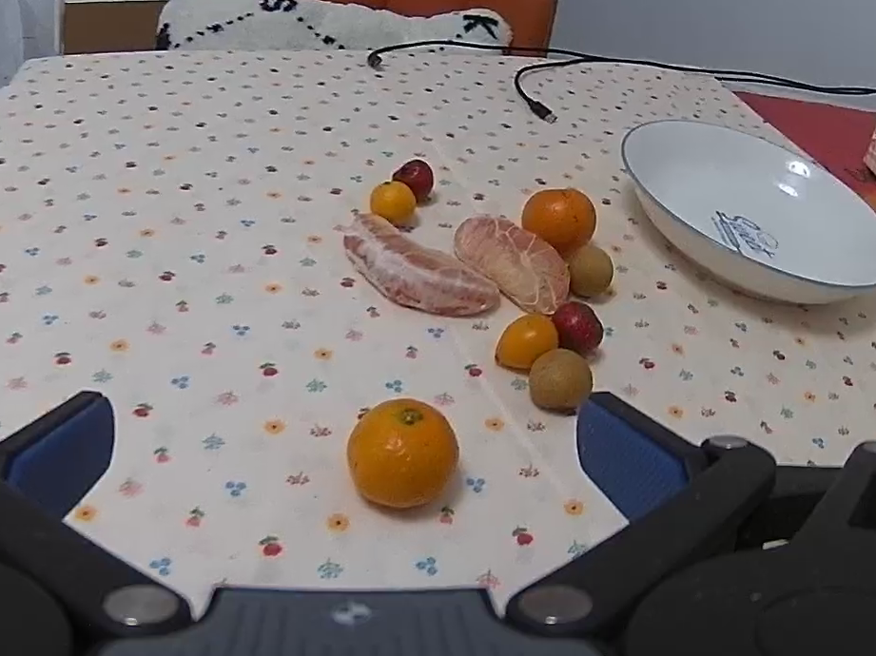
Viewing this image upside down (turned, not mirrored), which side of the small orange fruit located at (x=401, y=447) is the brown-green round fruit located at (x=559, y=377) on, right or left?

left

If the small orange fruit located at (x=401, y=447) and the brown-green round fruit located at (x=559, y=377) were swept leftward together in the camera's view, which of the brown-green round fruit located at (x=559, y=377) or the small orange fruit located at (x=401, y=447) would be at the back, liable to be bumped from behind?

the brown-green round fruit

